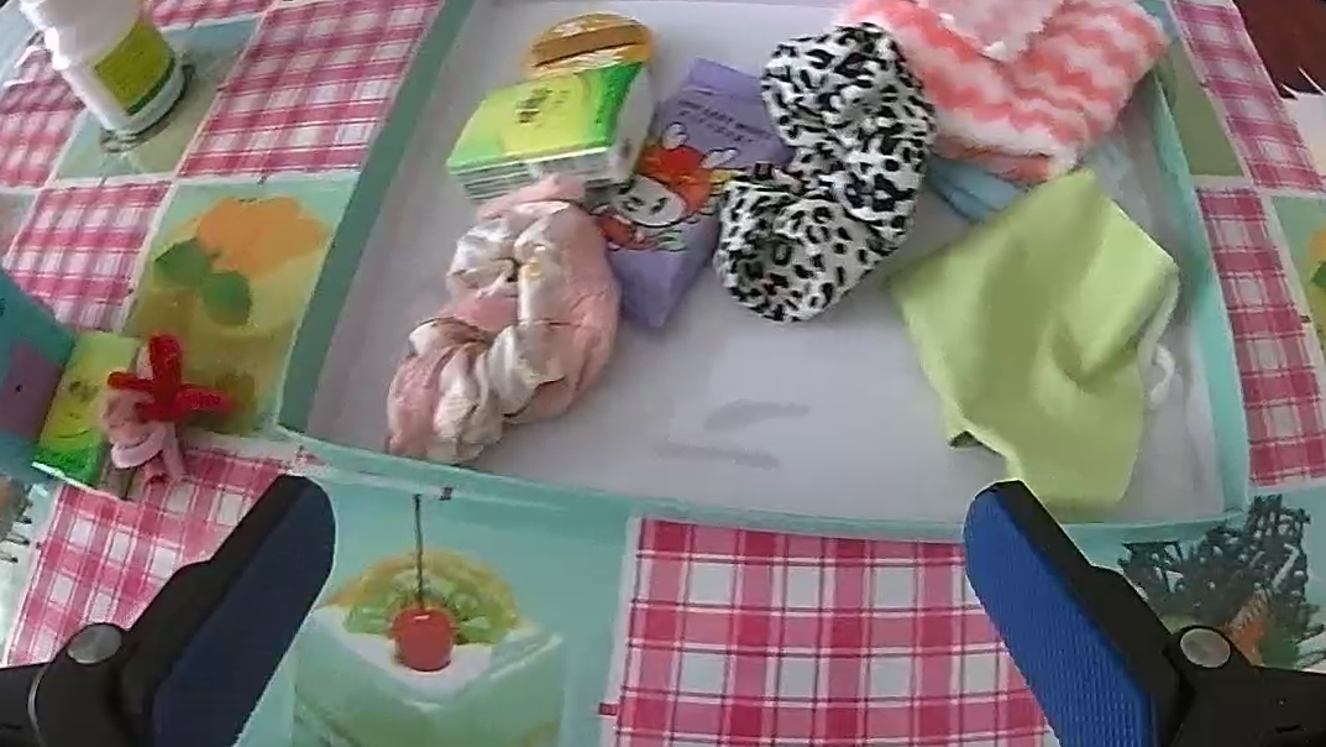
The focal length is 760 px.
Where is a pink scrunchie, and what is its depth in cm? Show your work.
Location: (507, 329)
Opposite edges: (448, 463), (584, 206)
Size in the image = sqrt((584 - 448)^2 + (463 - 206)^2) = 291 px
Actual size: about 8.9 cm
Depth = focal length * actual size / size in the image = 760 * 8.9 / 291 = 23.2 cm
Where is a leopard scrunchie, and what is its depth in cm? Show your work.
Location: (816, 181)
Opposite edges: (776, 320), (879, 26)
Size in the image = sqrt((879 - 776)^2 + (320 - 26)^2) = 312 px
Actual size: about 9.7 cm
Depth = focal length * actual size / size in the image = 760 * 9.7 / 312 = 23.6 cm
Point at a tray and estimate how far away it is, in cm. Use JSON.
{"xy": [433, 82], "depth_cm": 29.9}
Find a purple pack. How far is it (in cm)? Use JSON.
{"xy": [692, 181], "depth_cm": 25.1}
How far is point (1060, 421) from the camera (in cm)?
19.1
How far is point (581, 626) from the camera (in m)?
0.198
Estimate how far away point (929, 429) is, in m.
0.212
